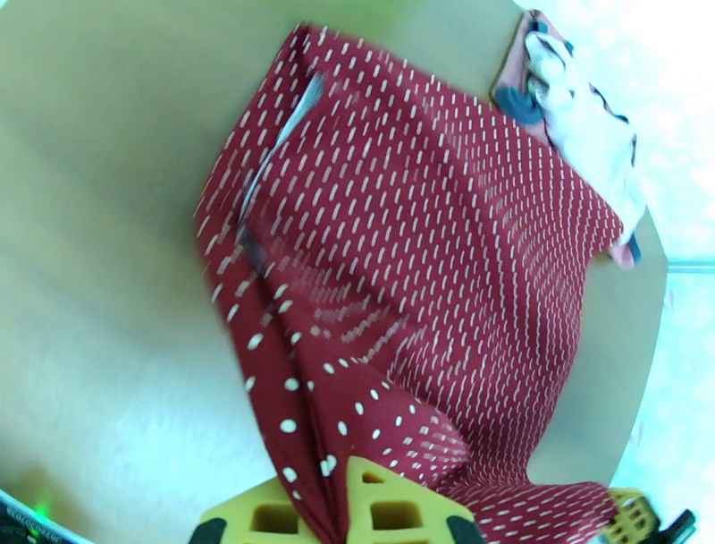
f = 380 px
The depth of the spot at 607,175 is 33.0 cm.
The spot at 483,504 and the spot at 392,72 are 31.6 cm apart.
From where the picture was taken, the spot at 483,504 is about 22.0 cm away.
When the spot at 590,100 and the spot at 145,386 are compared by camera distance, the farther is the spot at 590,100.
